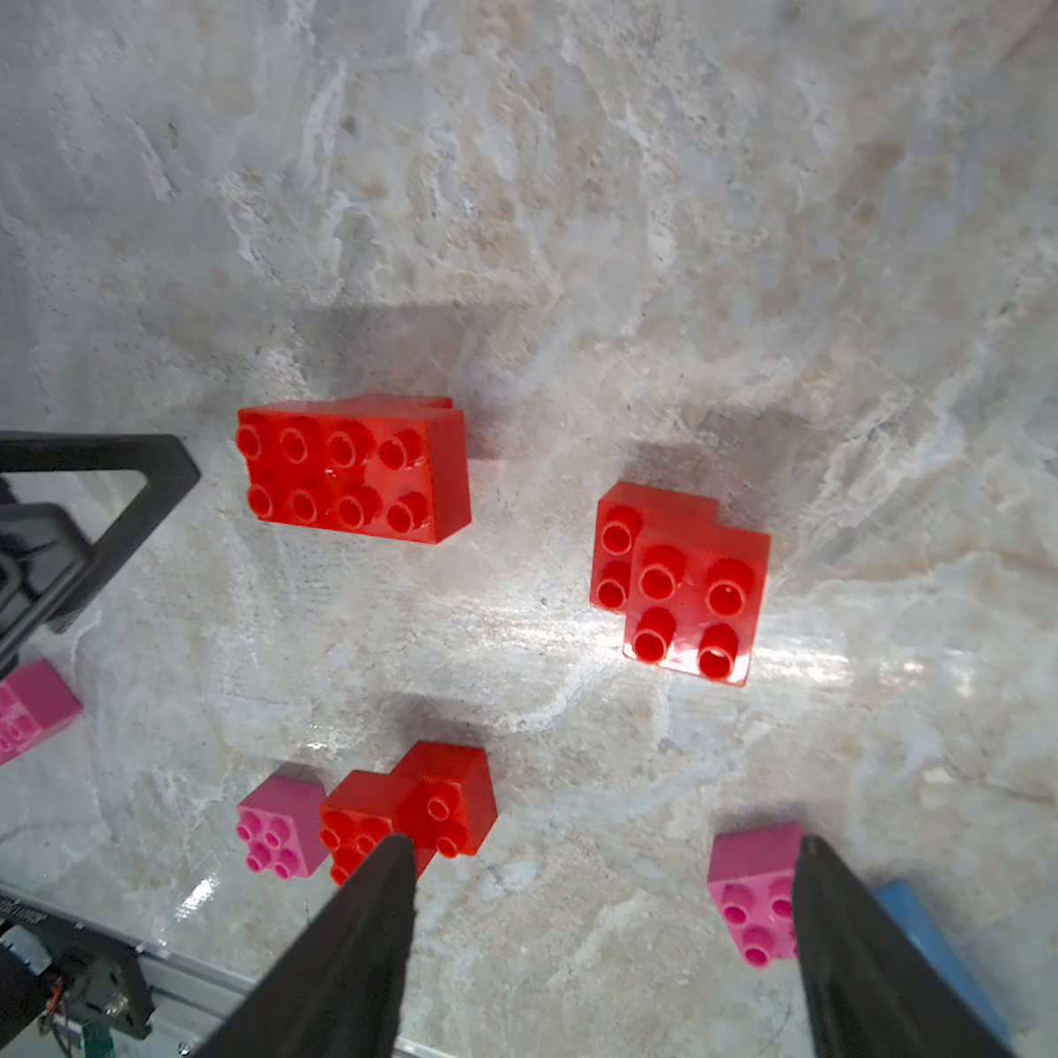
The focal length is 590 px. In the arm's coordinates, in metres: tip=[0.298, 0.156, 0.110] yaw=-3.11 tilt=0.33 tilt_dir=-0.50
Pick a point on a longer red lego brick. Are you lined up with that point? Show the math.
Longer red lego brick: pixel (359, 465)
Going straight down, the gripper lands at: (685, 675)
Gap right in the image ≈ -0.091 m
Gap up in the image ≈ 0.045 m
Image right, in the arm's axes = (cos(yaw), sin(yaw)) = (cos(-3.11), sin(-3.11)) = (-1.000, -0.032)
Image up, in the arm's axes = (-sin(yaw), cos(yaw)) = (0.032, -1.000)
Move = gap right * image right + gap up * image up = -0.091 * (-1.000, -0.032) + 0.045 * (0.032, -1.000) = (0.092, -0.042) m
New position = tip + move = (0.298, 0.156) + (0.092, -0.042) = (0.390, 0.114) m
Distance to move = sqrt(0.092^2 + (-0.042)^2) = 0.101 m
Lined up (within 0.02 m)? 0.101 >= 0.02, so no
